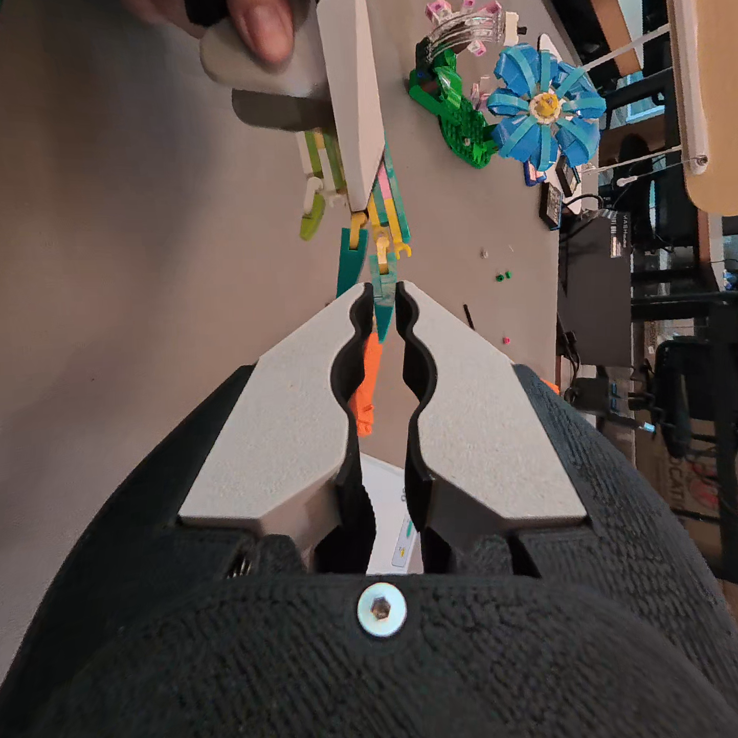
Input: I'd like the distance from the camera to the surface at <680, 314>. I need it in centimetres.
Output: around 180.4 cm
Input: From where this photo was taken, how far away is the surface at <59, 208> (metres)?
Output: around 0.171 m
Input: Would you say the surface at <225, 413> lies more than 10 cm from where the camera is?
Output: no
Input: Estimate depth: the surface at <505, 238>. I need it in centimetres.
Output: around 45.1 cm
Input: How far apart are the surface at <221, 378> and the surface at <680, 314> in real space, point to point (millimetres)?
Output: around 2197 mm
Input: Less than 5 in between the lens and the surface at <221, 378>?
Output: no
